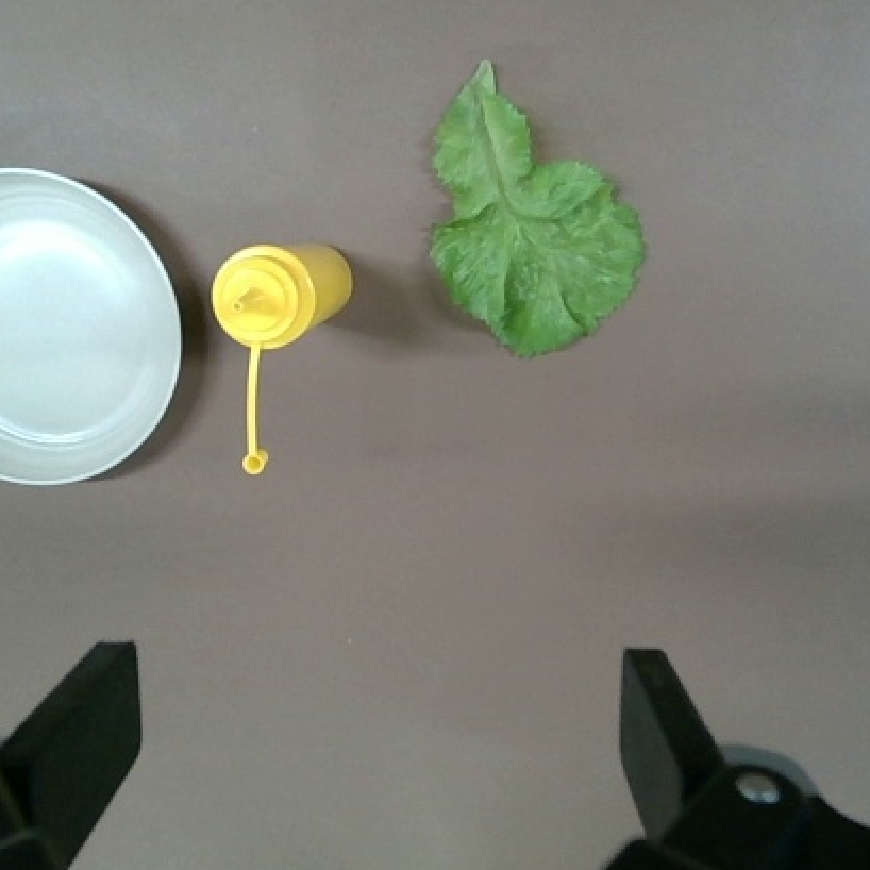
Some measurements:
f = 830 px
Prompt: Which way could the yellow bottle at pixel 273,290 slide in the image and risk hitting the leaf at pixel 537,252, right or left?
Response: Right

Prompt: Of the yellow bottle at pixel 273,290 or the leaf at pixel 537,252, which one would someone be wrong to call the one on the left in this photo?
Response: The leaf

